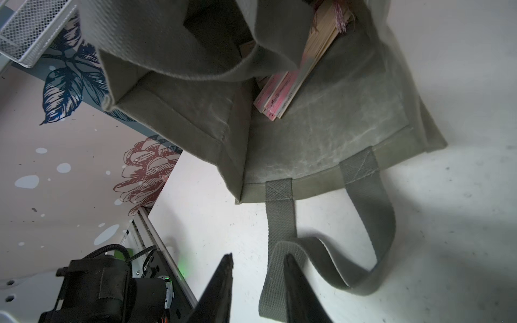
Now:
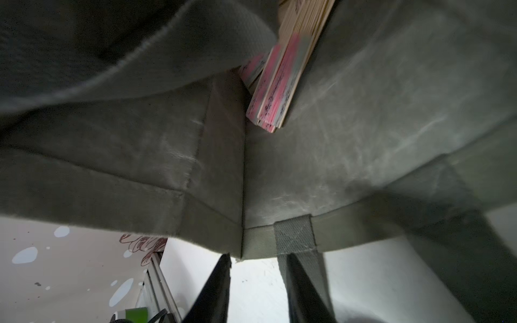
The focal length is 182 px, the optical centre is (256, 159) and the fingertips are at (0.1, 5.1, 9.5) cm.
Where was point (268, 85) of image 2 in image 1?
[276, 85]
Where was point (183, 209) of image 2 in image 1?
[220, 151]
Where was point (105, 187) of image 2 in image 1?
[184, 125]
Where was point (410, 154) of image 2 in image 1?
[356, 145]
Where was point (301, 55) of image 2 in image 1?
[305, 70]
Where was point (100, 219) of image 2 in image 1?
[181, 142]
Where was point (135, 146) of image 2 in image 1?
[197, 106]
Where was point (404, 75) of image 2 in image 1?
[363, 101]
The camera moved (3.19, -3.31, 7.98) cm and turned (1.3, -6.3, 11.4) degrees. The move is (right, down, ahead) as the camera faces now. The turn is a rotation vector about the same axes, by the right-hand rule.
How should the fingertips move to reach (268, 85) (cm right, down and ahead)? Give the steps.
Same point in image 1: (276, 85)
Lens distortion: small, but non-square pixels can throw off triangulation
Depth ≈ 24.9 cm
Right of the camera ≈ 1.5 cm
Down from the camera ≈ -9.6 cm
Offset = (right, down, depth) − fingertips = (1.5, -9.6, 24.9) − (0.1, 5.1, 9.5) = (1.4, -14.7, 15.4) cm
Would closing now pinch that exact spot? no
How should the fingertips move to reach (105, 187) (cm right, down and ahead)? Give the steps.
Same point in image 1: (184, 125)
Lens distortion: small
With the camera's turn undone = (184, 125) rotated by (-1.3, 6.3, -11.4) degrees = (202, 143)
Disparity in x = 202 − 105 = 97 px
Pixels from centre = 202 − 256 = -54 px
Depth = (focal length × move right − pixels from centre × move ahead) / disparity = (182 × 3.19 − (-54) × 7.98) / 97 = (580.58 − (-430.92)) / 97 = 1011.5 / 97 = 10.4 cm
Right of the camera = (x − centre x) × depth / focal length = (105 − 256) × 10.4 / 182 = -8.6 cm
Down from the camera = (y − centre y) × depth / focal length = (187 − 159) × 10.4 / 182 = 1.6 cm
Offset = (right, down, depth) − fingertips = (-8.6, 1.6, 10.4) − (0.1, 5.1, 9.5) = (-8.7, -3.5, 0.9) cm
Would closing now pinch that exact spot? no
